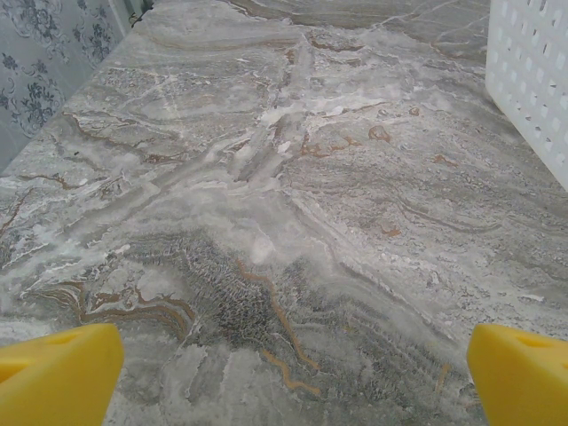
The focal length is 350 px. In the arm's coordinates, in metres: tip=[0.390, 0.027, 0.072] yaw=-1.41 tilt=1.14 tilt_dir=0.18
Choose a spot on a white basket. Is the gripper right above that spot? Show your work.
White basket: pixel (527, 43)
Spot straight below the gripper: (299, 392)
Error right in the image: about 0.120 m
Error up in the image: about 0.147 m
Image right, in the arm's axes = (cos(yaw), sin(yaw)) = (cos(-1.41), sin(-1.41)) = (0.160, -0.987)
Image up, in the arm's axes = (-sin(yaw), cos(yaw)) = (0.987, 0.160)
Move = error right * image right + error up * image up = 0.120 * (0.160, -0.987) + 0.147 * (0.987, 0.160) = (0.164, -0.095) m
New position = tip + move = (0.390, 0.027) + (0.164, -0.095) = (0.554, -0.068) m
Distance to move = sqrt(0.164^2 + (-0.095)^2) = 0.190 m
Lined up (within 0.02 m)? 0.190 >= 0.02, so no
